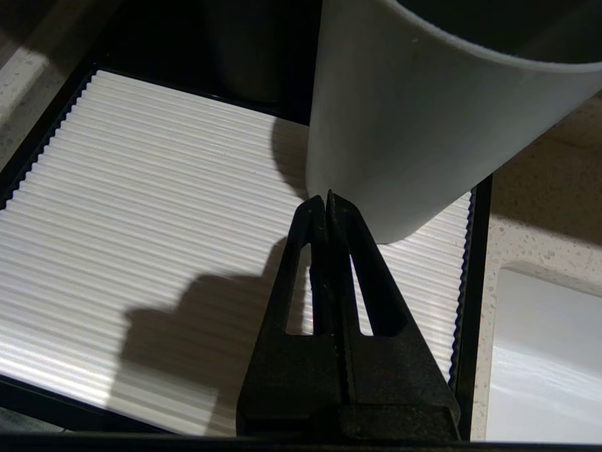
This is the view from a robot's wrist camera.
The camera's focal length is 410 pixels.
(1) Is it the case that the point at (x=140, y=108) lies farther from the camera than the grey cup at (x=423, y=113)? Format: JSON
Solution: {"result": true}
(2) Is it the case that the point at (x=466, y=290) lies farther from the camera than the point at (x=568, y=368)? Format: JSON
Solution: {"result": false}
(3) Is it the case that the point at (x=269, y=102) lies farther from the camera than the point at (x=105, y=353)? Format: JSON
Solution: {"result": true}
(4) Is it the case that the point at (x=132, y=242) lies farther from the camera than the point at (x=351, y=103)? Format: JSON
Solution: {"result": true}
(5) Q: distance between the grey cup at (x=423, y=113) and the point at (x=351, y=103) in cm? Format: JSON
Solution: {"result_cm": 1.9}
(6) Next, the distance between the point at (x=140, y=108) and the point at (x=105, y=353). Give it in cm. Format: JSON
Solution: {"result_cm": 11.4}
